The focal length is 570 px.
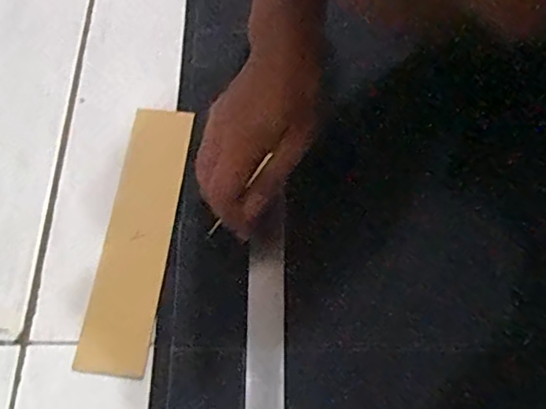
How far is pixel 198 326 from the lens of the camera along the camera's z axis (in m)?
0.415

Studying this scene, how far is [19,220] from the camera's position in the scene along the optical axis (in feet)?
1.476

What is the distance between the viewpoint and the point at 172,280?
42.8 cm

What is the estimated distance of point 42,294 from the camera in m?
0.427

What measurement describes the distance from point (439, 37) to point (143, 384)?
30.6cm

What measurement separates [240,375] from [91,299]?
12.5 cm

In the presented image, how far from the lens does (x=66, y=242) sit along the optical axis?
17.65 inches

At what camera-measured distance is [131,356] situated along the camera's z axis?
404 mm

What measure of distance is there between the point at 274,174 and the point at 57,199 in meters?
0.190

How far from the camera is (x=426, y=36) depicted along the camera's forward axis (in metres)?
0.366

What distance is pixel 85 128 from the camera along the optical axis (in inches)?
19.26

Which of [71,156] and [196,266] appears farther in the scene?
[71,156]

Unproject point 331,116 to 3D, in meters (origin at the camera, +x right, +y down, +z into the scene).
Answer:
(0.039, -0.059, 0.385)

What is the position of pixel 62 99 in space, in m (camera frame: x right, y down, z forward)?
(-0.188, -0.094, 0.509)

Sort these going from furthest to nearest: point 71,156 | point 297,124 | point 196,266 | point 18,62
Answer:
point 18,62, point 71,156, point 196,266, point 297,124

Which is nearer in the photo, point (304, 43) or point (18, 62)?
point (304, 43)

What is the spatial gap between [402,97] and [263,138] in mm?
97

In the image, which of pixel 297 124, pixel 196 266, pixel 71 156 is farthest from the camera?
pixel 71 156

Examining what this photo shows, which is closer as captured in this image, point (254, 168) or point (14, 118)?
point (254, 168)

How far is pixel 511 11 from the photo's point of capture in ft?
1.148

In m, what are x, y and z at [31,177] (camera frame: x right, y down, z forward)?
(-0.198, -0.022, 0.469)

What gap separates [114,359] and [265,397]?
0.110 meters

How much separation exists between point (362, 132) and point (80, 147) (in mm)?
241
